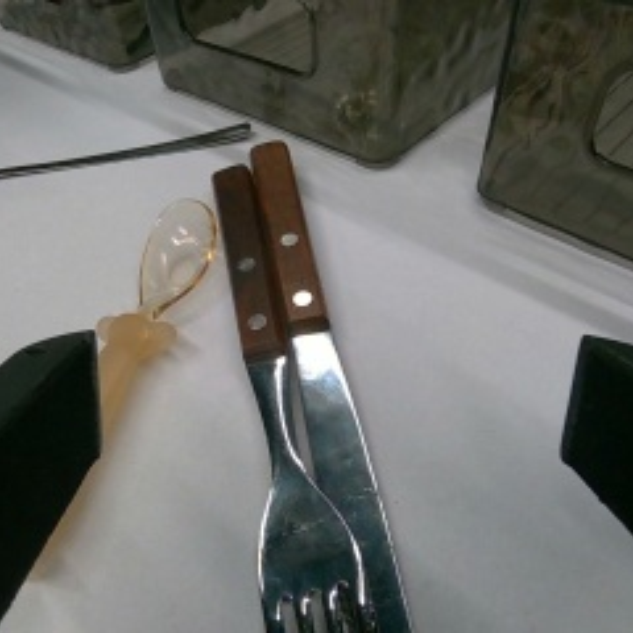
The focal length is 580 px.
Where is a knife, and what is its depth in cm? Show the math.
Location: (341, 473)
Edge pixels: (301, 396), (347, 384)
Apparent size = sqrt((347 - 301)^2 + (396 - 384)^2) = 48 px
Actual size ≈ 1.3 cm
Depth = focal length * actual size / apparent size = 580 * 1.3 / 48 = 15.7 cm
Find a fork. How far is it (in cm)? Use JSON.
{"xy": [309, 563], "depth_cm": 13.1}
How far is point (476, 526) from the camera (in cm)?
13.3
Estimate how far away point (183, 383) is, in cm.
17.1
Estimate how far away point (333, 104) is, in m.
0.23
